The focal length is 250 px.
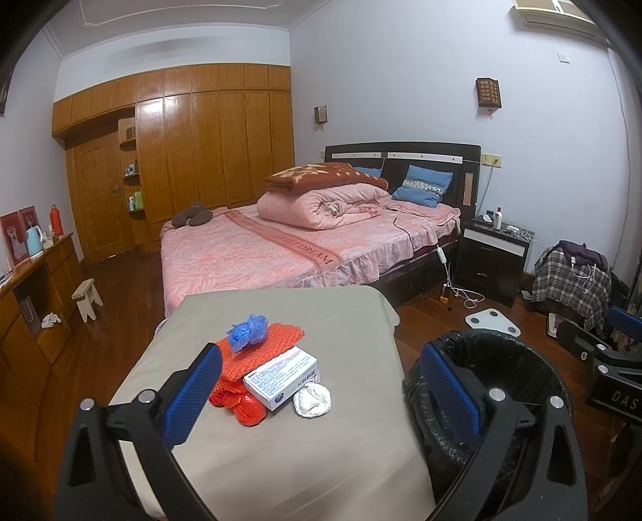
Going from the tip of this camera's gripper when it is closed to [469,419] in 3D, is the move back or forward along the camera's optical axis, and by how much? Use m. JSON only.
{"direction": "back", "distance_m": 0.071}

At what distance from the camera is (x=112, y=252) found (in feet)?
8.759

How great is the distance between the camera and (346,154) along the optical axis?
2568 millimetres

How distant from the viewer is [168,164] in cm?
248.0

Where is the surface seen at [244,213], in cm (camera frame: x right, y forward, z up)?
(-64.0, 196.8, 50.3)

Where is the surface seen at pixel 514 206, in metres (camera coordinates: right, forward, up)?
(1.421, 1.342, 0.494)

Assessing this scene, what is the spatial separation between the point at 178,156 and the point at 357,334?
3.221m

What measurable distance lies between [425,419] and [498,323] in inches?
49.19

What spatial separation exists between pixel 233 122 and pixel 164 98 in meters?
1.082

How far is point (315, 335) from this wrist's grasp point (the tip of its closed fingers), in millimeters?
393

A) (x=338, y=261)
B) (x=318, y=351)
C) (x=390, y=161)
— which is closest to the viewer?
(x=318, y=351)

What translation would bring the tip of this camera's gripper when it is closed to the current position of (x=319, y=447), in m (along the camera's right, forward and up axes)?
(-0.002, 0.150, -0.209)

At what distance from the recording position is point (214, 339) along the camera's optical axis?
50.1cm

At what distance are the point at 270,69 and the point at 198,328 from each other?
12.596 feet

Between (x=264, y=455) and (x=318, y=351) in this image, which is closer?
(x=264, y=455)

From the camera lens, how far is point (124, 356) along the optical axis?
109.5cm

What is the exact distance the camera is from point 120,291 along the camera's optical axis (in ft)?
5.958

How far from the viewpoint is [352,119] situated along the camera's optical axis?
236.3 centimetres

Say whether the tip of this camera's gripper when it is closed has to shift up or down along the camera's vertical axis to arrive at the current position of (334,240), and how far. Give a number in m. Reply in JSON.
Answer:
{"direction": "up", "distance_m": 0.197}

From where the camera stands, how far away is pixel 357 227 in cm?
137.6

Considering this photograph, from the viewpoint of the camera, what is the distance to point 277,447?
28.1 centimetres

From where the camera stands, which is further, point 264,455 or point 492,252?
point 492,252

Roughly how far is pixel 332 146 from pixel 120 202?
3.060 m

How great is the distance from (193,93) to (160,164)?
41.73 inches

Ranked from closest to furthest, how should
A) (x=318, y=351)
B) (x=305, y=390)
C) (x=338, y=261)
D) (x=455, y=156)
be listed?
(x=305, y=390), (x=318, y=351), (x=338, y=261), (x=455, y=156)

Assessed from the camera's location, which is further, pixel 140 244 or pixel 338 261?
pixel 140 244

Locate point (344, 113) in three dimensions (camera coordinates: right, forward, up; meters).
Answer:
(0.277, 2.422, 1.872)
